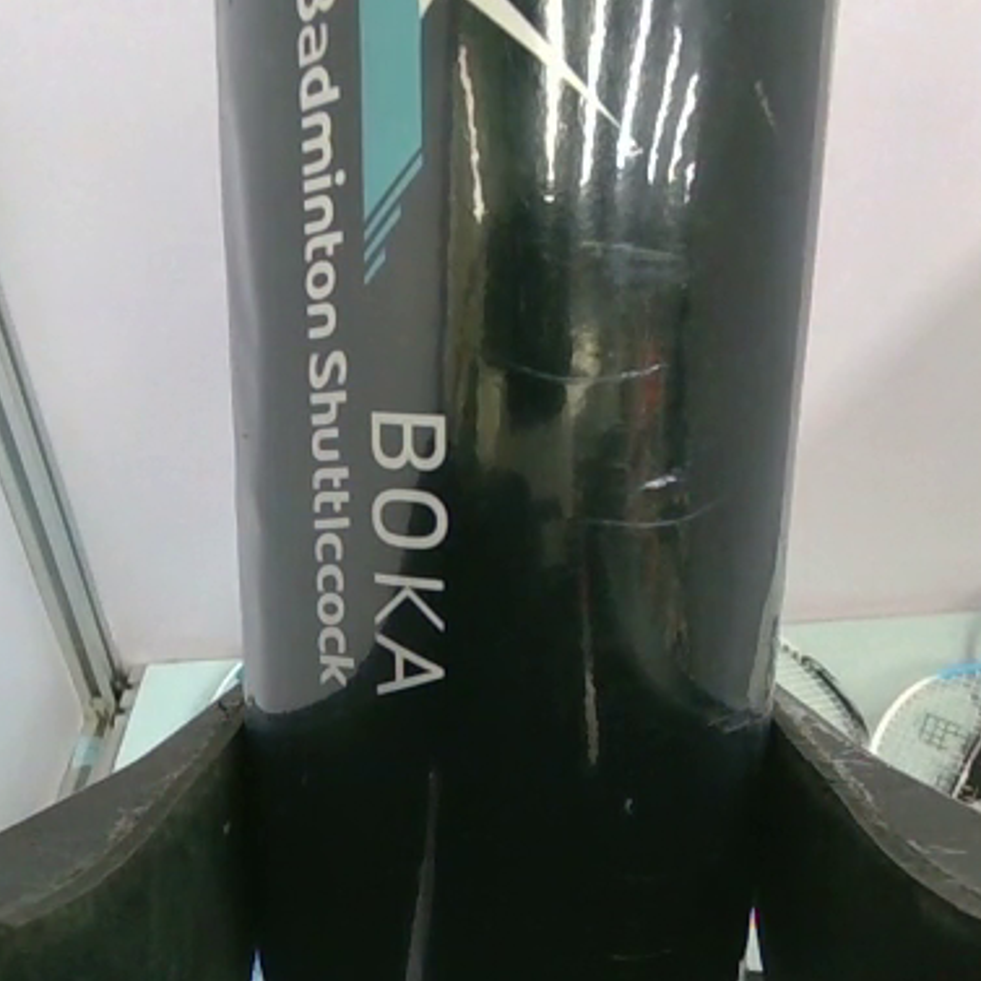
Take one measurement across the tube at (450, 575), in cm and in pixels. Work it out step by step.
Physical size: about 5.9 cm
Edges: (243, 575), (779, 575)
Size in pixels = 779 - 243 = 536 px
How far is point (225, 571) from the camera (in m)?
0.808
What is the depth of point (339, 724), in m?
0.104
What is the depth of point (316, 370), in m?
0.096
